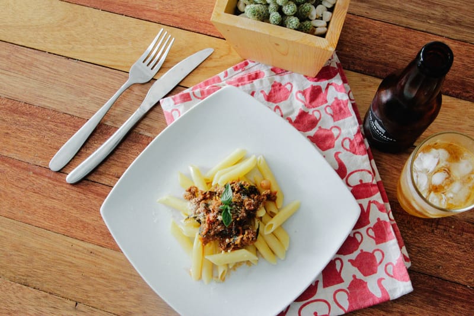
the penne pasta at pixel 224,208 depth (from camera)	0.64 meters.
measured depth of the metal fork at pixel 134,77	0.74 meters.
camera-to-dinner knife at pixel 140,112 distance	0.73 meters.
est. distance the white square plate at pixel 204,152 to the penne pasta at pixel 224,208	0.09 meters.
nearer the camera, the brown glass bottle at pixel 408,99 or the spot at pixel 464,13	The brown glass bottle at pixel 408,99.
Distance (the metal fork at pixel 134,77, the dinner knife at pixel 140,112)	0.05 meters.
